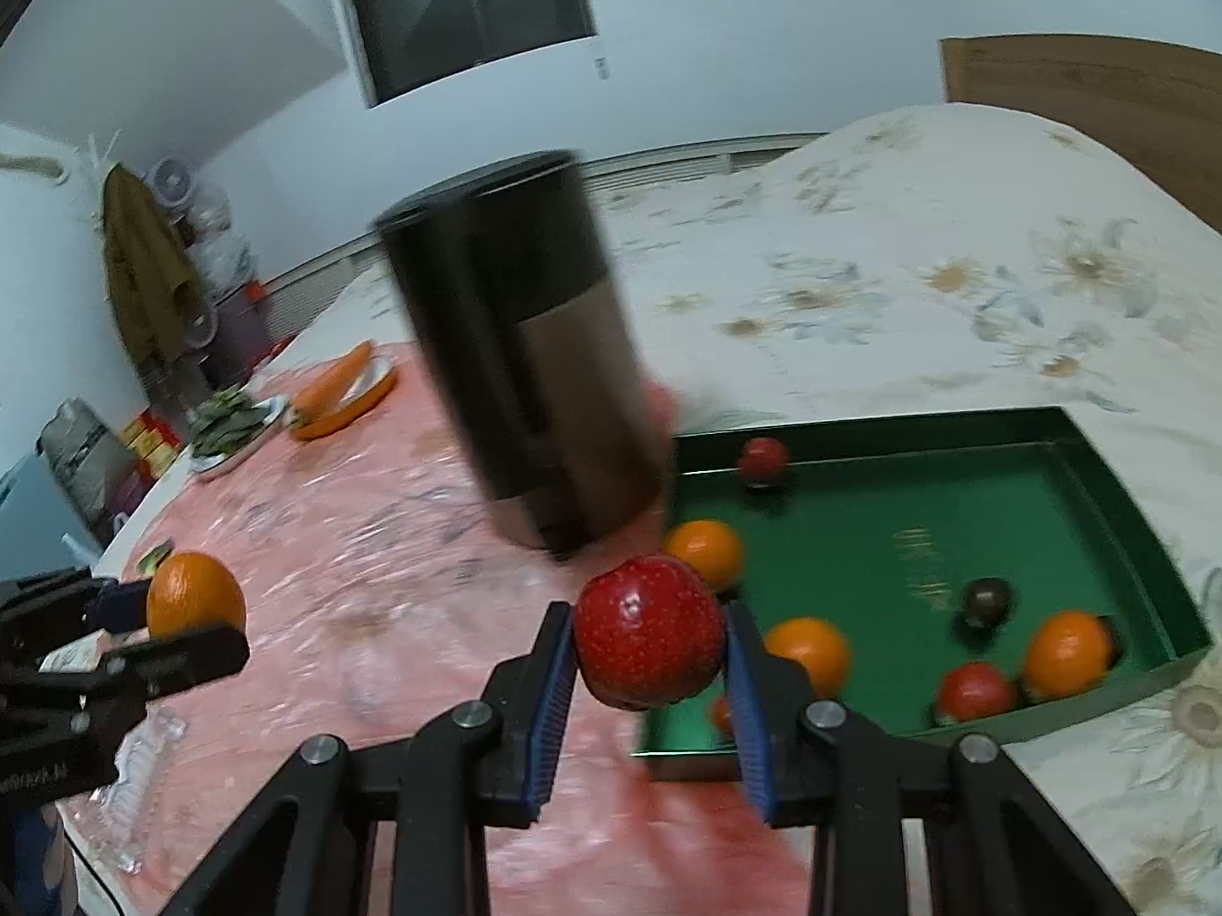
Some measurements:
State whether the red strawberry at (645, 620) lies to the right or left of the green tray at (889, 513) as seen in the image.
Left.
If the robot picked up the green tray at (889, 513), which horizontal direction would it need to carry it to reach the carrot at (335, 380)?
Left.
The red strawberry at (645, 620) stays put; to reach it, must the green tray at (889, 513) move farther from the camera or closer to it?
Closer.
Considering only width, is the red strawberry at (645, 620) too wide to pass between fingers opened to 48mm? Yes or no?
No.
